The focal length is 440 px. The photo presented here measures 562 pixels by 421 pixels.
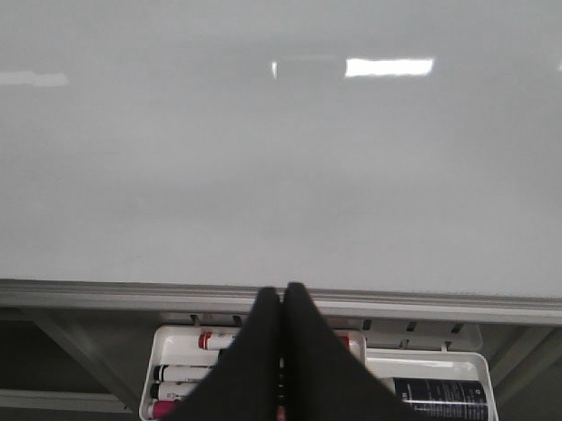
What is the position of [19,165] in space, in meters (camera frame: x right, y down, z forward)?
(-0.162, -0.028, 0.278)

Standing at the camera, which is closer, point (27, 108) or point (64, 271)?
point (27, 108)

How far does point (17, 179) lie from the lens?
0.923 feet

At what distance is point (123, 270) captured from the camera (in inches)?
11.71

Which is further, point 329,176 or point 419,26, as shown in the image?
point 329,176

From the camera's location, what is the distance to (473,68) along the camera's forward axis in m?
0.24

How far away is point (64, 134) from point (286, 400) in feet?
0.76

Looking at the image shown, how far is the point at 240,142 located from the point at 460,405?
1.011ft

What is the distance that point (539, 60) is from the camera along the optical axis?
23.2 cm

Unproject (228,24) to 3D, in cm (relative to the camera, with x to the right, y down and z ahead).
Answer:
(-2.8, -10.0, 23.8)

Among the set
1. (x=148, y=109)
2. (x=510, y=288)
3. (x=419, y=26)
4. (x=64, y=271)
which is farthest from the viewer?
(x=64, y=271)

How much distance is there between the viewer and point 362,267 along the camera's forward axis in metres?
0.28

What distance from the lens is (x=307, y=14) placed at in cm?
23.3

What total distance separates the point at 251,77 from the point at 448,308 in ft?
0.62

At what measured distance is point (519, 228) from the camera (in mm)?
265

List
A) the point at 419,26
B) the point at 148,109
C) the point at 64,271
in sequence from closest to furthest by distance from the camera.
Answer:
1. the point at 419,26
2. the point at 148,109
3. the point at 64,271

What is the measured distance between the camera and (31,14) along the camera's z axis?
24.6cm

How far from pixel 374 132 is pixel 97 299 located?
0.691 ft

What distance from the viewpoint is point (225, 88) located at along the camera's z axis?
0.25 m

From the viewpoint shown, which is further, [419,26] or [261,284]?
[261,284]

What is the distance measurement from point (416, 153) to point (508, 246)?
0.08 meters

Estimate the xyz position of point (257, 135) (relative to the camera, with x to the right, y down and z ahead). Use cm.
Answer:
(-1.4, -4.4, 25.8)

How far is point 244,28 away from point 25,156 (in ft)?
0.51
